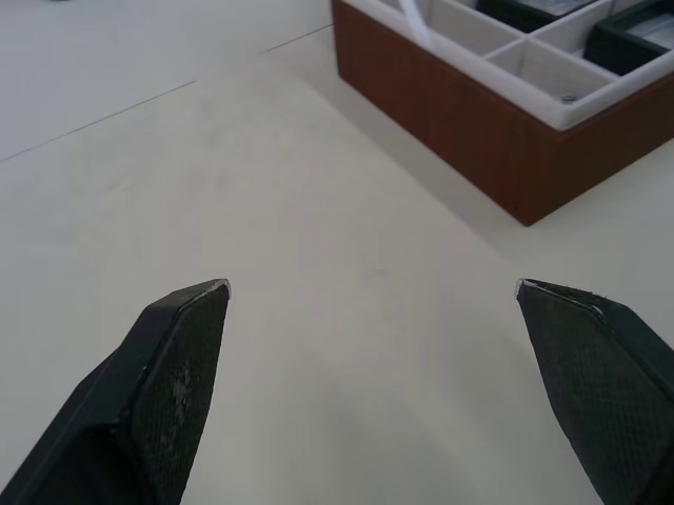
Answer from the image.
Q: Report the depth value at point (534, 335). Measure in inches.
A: 3.6 in
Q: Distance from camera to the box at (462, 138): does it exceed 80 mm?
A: Yes
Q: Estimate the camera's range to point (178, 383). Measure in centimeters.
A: 6.9 cm
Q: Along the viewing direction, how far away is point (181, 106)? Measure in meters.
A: 0.281 m
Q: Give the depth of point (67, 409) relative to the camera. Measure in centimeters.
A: 5.7 cm
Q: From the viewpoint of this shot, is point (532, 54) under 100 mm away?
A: No
